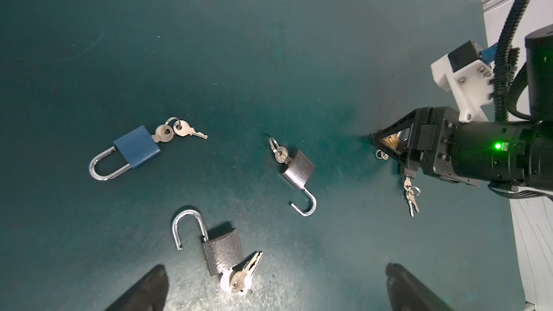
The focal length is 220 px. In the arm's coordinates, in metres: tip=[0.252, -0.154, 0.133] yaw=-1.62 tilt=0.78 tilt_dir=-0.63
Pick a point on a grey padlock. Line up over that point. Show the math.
Grey padlock: at (223, 249)
Spot straight below the gripper: (209, 234)
Gap right in the image ≈ 0.012 m
Gap up in the image ≈ -0.011 m
Image right, in the arm's axes = (cos(yaw), sin(yaw)) = (cos(-1.62), sin(-1.62)) = (-0.049, -0.999)
Image up, in the arm's axes = (-sin(yaw), cos(yaw)) = (0.999, -0.049)
Move = gap right × image right + gap up × image up = 0.012 × (-0.049, -0.999) + (-0.011) × (0.999, -0.049) = (-0.012, -0.011) m
New position = tip + move = (0.252, -0.154) + (-0.012, -0.011) = (0.240, -0.165) m
Distance to move = √((-0.012)² + (-0.011)²) = 0.016 m
Lined up before moving (within 0.02 m)? 0.016 < 0.02, so yes
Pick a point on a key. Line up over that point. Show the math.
Key: at (183, 130)
Spot straight below the gripper: (209, 234)
Gap right in the image ≈ -0.025 m
Gap up in the image ≈ 0.087 m
Image right, in the arm's axes = (cos(yaw), sin(yaw)) = (cos(-1.62), sin(-1.62)) = (-0.049, -0.999)
Image up, in the arm's axes = (-sin(yaw), cos(yaw)) = (0.999, -0.049)
Move = gap right × image right + gap up × image up = -0.025 × (-0.049, -0.999) + 0.087 × (0.999, -0.049) = (0.088, 0.021) m
New position = tip + move = (0.252, -0.154) + (0.088, 0.021) = (0.340, -0.133) m
Distance to move = √(0.088² + 0.021²) = 0.090 m
Lined up before moving (within 0.02 m)? 0.090 ≥ 0.02, so no
